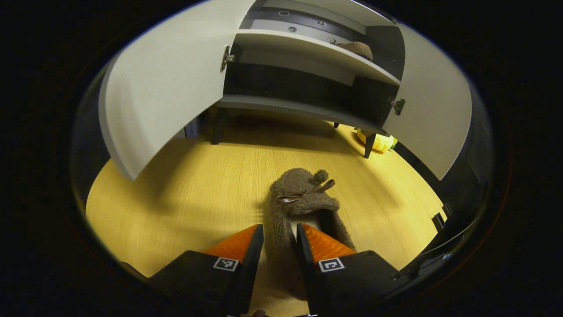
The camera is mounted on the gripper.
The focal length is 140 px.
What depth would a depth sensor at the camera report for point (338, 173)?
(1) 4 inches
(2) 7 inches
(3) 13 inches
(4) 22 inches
(3) 13 inches
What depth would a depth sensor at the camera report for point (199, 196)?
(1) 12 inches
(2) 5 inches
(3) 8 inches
(3) 8 inches
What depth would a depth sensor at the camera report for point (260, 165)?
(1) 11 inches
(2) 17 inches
(1) 11 inches
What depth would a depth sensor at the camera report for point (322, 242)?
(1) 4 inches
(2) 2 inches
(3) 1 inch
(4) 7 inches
(1) 4 inches
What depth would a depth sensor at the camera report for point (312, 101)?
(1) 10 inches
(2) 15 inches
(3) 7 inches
(2) 15 inches
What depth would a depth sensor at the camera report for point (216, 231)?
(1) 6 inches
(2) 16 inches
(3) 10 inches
(1) 6 inches
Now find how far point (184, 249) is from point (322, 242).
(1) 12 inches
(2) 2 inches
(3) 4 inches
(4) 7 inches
(4) 7 inches
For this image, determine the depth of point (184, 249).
5 inches
